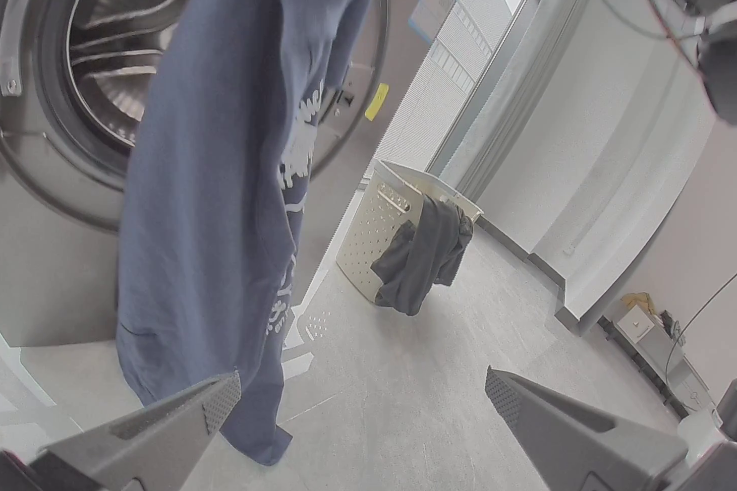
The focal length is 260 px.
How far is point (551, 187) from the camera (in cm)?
187.1
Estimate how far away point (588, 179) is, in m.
1.81
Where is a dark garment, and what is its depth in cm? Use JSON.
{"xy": [423, 256], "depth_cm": 60.0}
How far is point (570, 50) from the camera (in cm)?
151.7
